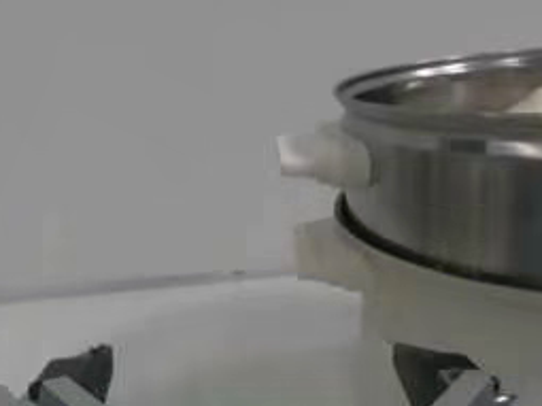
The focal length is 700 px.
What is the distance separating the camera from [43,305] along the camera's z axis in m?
0.683

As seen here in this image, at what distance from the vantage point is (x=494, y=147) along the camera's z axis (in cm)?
28.6

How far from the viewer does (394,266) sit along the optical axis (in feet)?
1.119

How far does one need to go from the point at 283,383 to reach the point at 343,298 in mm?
151

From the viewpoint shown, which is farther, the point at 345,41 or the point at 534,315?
the point at 345,41

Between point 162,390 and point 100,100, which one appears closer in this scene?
point 162,390

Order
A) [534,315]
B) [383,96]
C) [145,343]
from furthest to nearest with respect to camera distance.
[145,343], [383,96], [534,315]

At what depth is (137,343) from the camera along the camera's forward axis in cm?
59.2

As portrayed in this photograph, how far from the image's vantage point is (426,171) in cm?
31.5

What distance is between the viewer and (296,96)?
2.194ft

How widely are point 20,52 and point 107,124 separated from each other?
4.10 inches

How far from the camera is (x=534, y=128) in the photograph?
275 mm

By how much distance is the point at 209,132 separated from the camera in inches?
26.43

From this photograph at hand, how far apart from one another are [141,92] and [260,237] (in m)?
0.186

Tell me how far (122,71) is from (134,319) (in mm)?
232

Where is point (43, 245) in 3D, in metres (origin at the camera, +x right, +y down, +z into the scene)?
(-0.229, 0.043, 0.688)

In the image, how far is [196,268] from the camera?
2.329ft

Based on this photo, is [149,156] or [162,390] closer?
[162,390]

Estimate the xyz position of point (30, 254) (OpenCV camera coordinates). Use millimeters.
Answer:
(-243, 51, 690)

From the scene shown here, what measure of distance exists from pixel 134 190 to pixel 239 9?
0.655ft

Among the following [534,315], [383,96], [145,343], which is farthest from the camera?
[145,343]

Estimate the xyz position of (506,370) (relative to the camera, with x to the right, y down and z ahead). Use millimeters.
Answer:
(102, 73, 312)

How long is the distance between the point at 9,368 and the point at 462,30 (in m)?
0.504
